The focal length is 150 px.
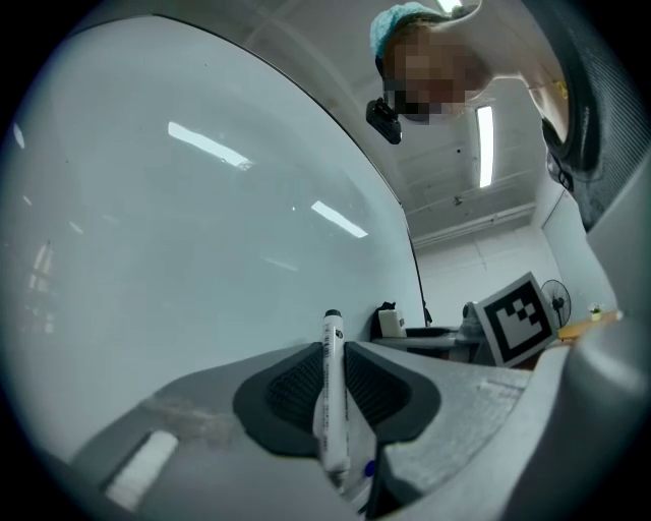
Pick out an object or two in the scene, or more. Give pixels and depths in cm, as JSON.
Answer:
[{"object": "marker", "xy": [331, 397], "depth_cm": 8.1}]

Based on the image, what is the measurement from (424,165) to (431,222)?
1.164 m

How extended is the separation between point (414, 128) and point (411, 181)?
2.925 feet

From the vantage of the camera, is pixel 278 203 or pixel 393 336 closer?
pixel 278 203

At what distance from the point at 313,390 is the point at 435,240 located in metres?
3.492

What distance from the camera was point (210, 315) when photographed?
0.079 meters

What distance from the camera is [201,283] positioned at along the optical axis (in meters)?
0.081

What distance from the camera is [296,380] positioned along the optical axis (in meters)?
0.068

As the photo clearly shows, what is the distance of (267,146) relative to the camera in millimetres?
153

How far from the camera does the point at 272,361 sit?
6.9 centimetres

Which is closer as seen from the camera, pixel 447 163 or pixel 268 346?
pixel 268 346

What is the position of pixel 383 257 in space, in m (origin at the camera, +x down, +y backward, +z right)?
(-0.007, -0.333, 0.126)

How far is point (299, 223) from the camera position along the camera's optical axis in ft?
0.533

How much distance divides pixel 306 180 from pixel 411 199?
308.2cm

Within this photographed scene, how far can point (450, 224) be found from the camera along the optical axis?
2.588 metres

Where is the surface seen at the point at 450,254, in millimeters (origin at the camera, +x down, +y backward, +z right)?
(-126, -2562, 2411)

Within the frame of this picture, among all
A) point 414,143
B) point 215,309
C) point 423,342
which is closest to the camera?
point 215,309

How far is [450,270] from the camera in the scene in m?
2.466
